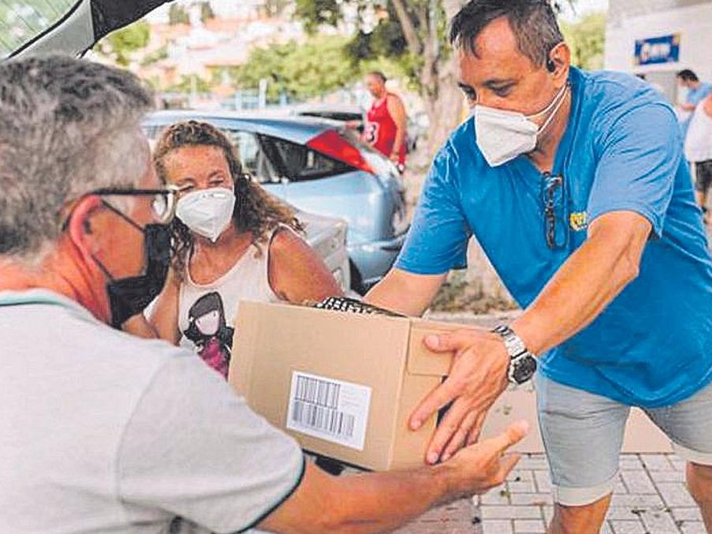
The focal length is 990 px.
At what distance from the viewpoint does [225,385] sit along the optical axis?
1461mm

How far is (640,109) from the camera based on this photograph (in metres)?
2.43

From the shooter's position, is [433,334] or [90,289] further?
[433,334]

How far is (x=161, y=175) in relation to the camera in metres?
2.65

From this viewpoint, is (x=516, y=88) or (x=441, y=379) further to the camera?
(x=516, y=88)

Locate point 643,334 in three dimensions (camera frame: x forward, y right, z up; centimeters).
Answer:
(266, 78, -18)

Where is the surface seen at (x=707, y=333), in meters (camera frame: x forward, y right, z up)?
(2.73, 0.98, -0.18)

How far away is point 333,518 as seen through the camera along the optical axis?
150cm

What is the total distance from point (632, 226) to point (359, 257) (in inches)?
197

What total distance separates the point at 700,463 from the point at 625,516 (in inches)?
50.7

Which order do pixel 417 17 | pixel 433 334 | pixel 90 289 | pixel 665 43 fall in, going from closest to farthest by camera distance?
pixel 90 289 → pixel 433 334 → pixel 417 17 → pixel 665 43

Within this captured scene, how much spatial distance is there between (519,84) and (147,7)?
99 centimetres

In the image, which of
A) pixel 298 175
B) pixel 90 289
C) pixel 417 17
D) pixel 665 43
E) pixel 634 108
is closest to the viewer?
pixel 90 289

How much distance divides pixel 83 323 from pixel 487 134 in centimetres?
135

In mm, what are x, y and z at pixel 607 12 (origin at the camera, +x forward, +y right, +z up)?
(28833, 7385, 7466)

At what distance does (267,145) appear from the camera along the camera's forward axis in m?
7.30

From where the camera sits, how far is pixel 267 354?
198cm

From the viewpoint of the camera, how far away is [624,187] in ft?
7.39

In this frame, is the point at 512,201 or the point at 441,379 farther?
the point at 512,201

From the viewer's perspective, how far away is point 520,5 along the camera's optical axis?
7.85 ft

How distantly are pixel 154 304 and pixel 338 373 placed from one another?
1.08 metres

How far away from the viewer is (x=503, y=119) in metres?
2.46

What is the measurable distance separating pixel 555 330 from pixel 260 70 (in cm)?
5223
